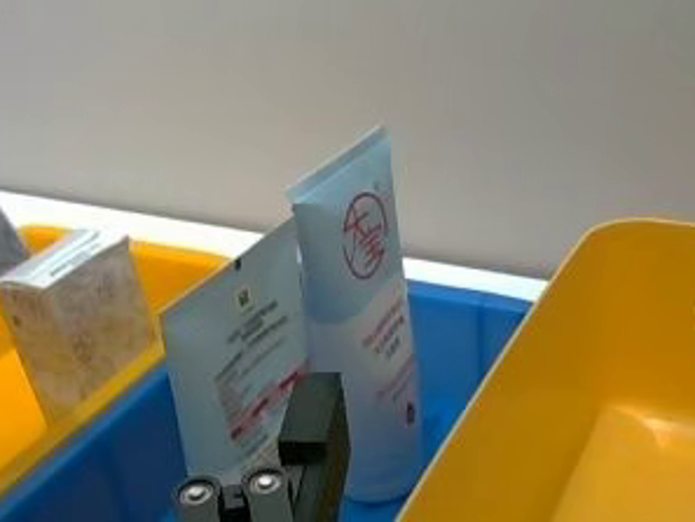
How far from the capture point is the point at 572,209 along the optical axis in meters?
0.614

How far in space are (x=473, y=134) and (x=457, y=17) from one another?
7.9 cm

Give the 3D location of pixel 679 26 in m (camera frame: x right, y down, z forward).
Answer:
(0.193, -0.138, 0.518)

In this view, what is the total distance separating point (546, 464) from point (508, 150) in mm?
255

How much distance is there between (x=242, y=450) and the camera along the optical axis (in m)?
0.353

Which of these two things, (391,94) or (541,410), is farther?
(391,94)

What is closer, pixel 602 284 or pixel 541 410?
pixel 541 410

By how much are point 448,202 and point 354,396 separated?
0.883 ft

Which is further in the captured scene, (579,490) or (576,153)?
(576,153)

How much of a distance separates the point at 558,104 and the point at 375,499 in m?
0.280

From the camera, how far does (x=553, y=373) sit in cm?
42.2

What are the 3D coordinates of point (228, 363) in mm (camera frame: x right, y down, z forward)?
(-41, 37, 337)

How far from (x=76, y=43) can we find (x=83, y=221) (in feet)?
0.463

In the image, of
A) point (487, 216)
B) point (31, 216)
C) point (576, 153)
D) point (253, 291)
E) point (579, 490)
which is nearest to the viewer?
point (253, 291)

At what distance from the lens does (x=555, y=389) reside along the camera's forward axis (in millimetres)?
425

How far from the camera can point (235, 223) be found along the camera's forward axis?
0.764m

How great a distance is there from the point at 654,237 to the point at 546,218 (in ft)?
0.592

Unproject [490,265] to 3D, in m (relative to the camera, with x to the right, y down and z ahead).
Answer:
(0.105, 0.003, 0.668)

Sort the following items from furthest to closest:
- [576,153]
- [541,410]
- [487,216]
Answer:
[487,216]
[576,153]
[541,410]

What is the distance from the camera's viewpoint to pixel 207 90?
0.708m

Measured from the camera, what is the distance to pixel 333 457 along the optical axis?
17.0 cm

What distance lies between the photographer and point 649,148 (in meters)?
0.564

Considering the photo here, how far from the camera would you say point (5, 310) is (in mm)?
489
